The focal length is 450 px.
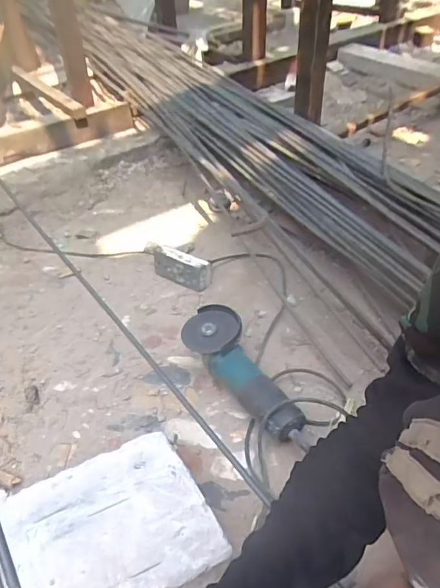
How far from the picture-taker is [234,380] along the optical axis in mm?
714

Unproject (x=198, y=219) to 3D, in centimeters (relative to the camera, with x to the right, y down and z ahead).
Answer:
(-5.9, -18.1, 121.2)

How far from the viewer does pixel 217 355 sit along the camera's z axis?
73.8cm

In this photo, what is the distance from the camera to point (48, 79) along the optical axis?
2.111 meters

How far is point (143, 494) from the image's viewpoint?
511mm

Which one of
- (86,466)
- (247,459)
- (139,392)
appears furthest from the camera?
(139,392)

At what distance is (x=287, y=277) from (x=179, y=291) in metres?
0.237

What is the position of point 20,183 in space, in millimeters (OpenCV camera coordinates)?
(-569, -301, 1319)

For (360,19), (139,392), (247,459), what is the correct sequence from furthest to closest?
(360,19) > (139,392) > (247,459)

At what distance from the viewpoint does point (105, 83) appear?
189.6cm

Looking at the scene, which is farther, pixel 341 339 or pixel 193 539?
pixel 341 339

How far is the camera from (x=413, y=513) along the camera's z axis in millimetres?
203

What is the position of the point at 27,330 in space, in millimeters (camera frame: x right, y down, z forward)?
(-408, 82, 925)

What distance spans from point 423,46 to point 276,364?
1.733 meters

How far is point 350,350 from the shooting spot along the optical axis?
0.828m

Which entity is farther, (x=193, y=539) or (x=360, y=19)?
(x=360, y=19)

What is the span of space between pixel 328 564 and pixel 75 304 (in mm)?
795

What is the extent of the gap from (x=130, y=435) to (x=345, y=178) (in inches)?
27.95

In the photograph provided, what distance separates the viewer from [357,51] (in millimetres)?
1920

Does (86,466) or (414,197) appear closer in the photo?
(86,466)

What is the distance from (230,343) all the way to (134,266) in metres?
0.424

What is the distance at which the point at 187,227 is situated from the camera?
3.875 feet

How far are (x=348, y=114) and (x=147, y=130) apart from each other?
706 millimetres
